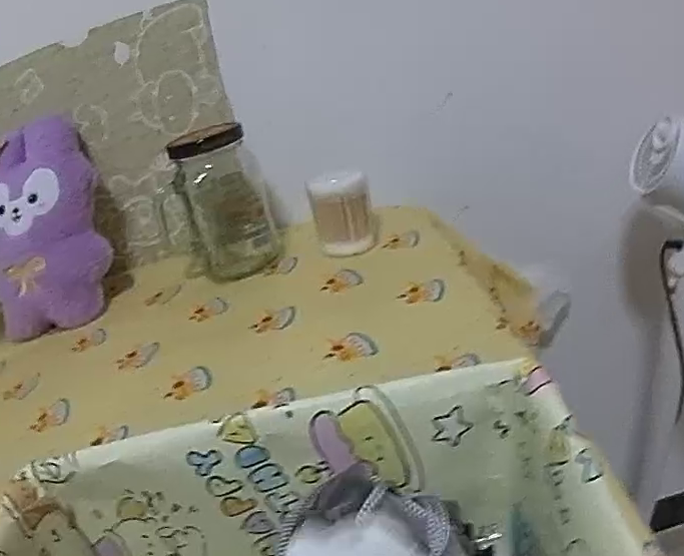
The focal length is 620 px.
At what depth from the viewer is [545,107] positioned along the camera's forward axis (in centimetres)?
66.7

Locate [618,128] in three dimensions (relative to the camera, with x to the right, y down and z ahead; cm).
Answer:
(32.5, -19.7, 68.3)

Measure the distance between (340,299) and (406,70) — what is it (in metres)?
0.290

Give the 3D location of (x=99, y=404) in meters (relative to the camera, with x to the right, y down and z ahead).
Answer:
(-0.180, 0.086, 0.427)

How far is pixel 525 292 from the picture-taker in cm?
74.1

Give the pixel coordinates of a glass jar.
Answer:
(234, 197)

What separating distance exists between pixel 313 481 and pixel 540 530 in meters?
0.080

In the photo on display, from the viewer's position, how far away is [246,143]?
0.648 metres

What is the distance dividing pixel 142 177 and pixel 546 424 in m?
0.568

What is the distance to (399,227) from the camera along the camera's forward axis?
2.019ft

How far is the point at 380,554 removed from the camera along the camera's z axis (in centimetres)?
15.5

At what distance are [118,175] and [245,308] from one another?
24.8 centimetres

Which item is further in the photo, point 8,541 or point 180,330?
point 180,330

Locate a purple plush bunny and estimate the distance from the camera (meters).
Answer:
[49,225], 0.552 meters

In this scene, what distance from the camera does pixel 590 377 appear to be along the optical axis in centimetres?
82.0

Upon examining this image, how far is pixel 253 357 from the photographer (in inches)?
17.24

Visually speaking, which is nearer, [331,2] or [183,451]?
[183,451]

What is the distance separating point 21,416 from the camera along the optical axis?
17.36 inches

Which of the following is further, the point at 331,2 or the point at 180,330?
the point at 331,2

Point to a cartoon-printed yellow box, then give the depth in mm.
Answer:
[114,499], 204 mm
